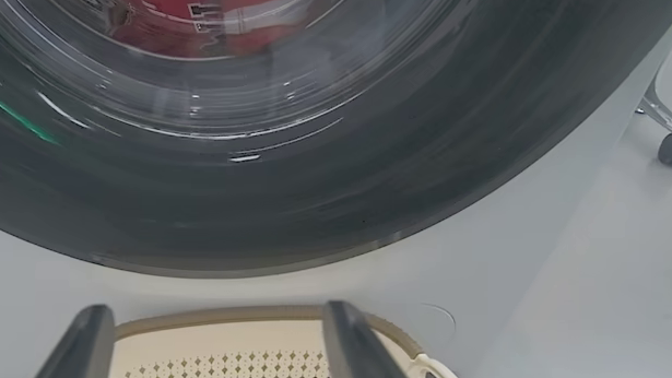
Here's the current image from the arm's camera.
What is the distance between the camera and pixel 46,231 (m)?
around 0.284 meters
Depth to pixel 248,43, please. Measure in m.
around 0.371 meters
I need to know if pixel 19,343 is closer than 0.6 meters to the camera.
yes
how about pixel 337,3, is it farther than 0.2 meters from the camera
yes
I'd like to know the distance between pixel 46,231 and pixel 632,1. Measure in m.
around 0.323 meters
